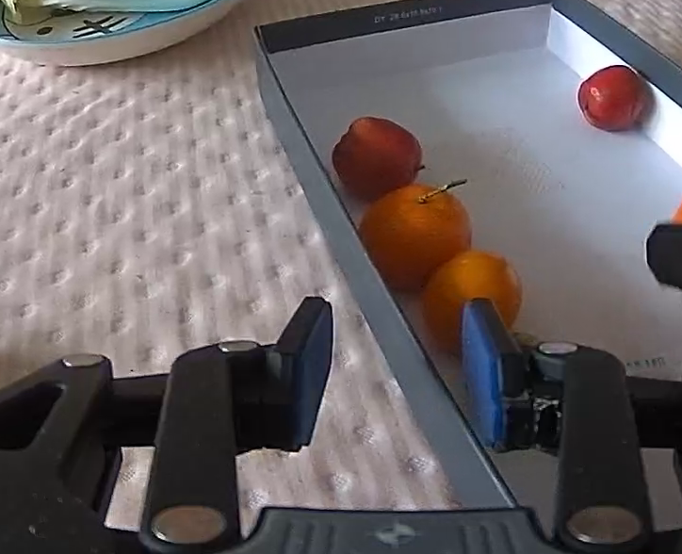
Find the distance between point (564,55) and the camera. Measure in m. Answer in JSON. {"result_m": 0.362}
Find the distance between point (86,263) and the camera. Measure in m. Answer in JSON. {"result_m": 0.269}
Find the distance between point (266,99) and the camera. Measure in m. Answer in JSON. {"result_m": 0.319}
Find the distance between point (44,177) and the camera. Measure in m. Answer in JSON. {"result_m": 0.307}
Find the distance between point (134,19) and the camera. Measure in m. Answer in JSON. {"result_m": 0.409}
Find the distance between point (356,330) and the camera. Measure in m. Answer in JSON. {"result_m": 0.244}
